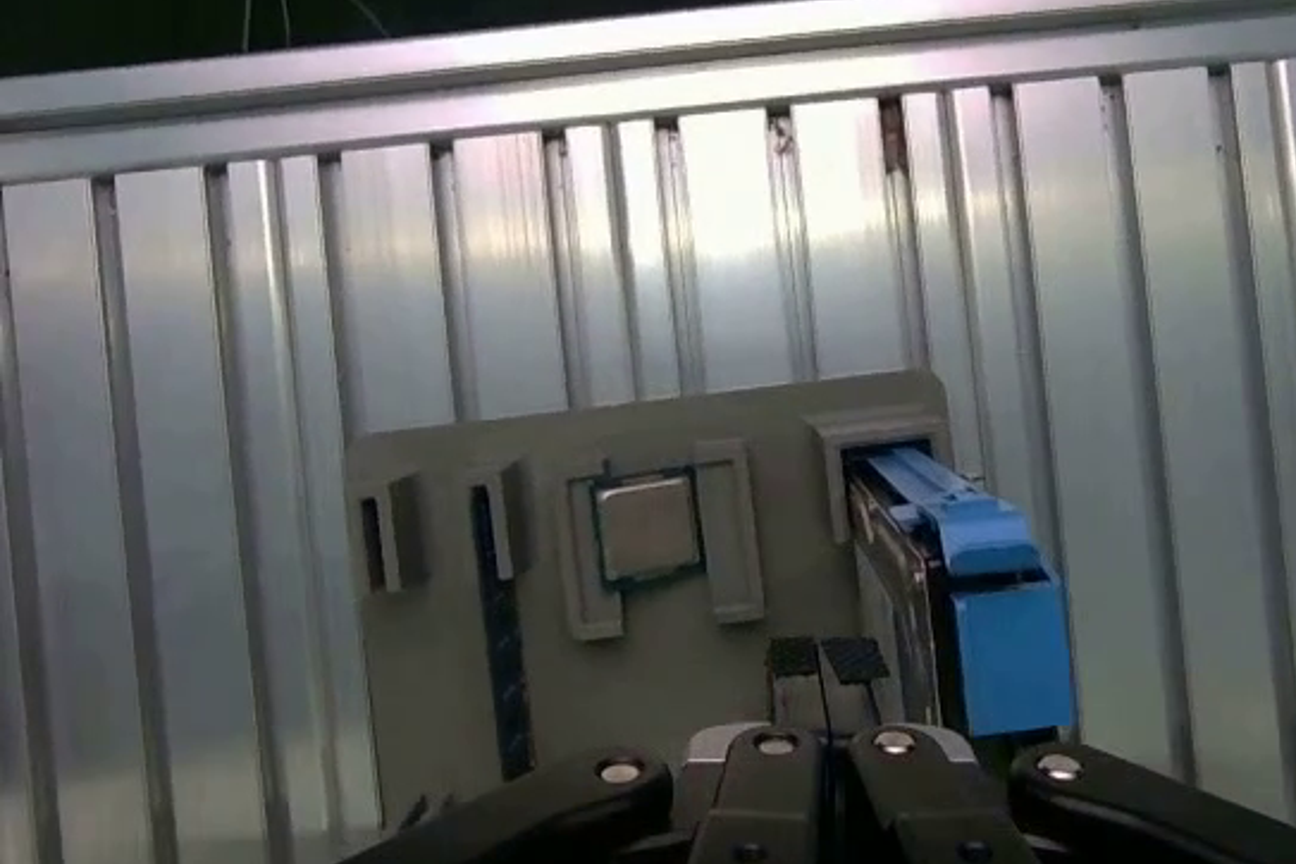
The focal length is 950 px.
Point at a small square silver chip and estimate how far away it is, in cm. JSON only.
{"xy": [638, 531], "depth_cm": 31.4}
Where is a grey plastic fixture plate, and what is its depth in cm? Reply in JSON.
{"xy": [430, 688], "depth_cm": 32.2}
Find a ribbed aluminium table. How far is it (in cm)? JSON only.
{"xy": [1194, 330], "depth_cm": 33.9}
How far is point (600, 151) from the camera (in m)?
0.34
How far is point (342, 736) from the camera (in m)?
0.33
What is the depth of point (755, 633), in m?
0.32
